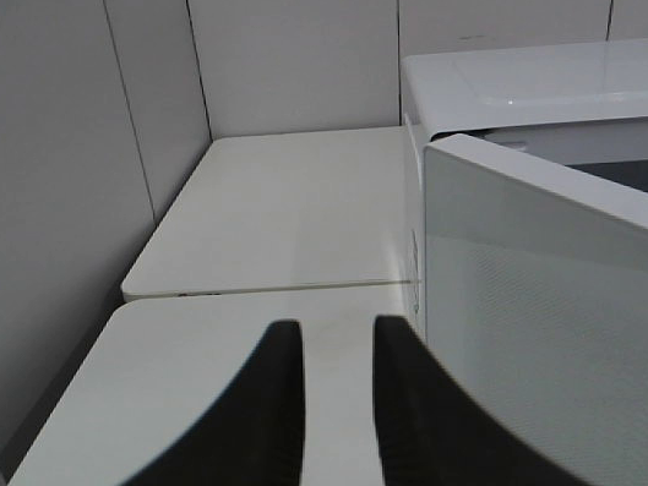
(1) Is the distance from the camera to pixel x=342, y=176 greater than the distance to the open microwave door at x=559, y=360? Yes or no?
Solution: yes
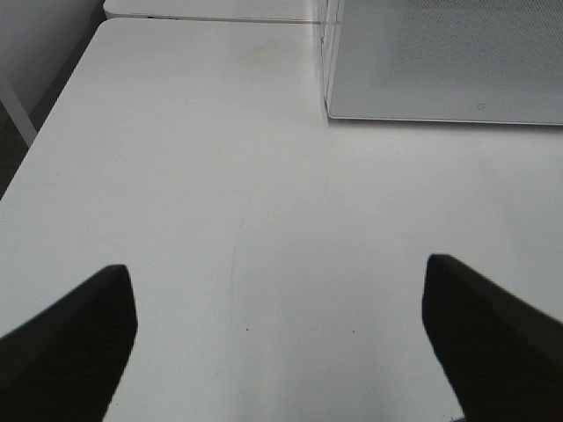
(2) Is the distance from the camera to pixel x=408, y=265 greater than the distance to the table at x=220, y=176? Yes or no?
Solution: no
